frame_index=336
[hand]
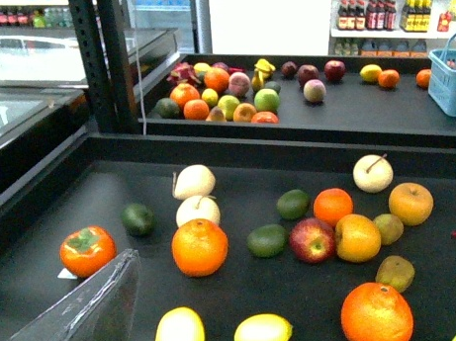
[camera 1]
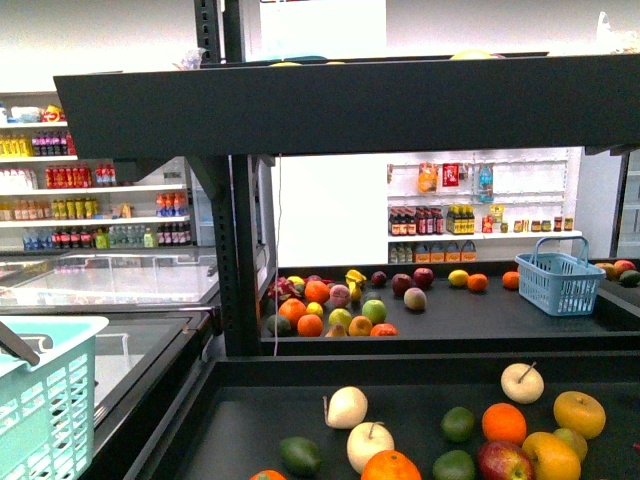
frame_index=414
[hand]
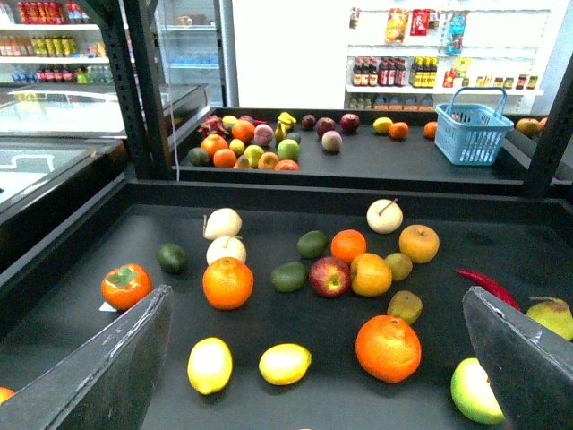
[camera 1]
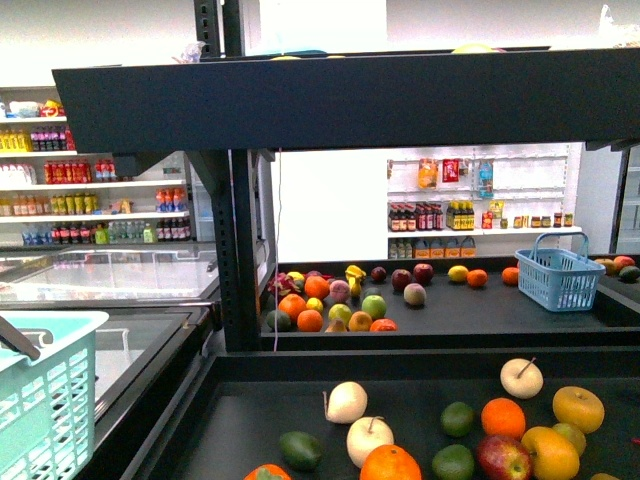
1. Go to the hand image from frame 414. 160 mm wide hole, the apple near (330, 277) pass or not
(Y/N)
Y
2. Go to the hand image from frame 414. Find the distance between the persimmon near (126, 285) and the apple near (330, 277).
Roughly 391 mm.
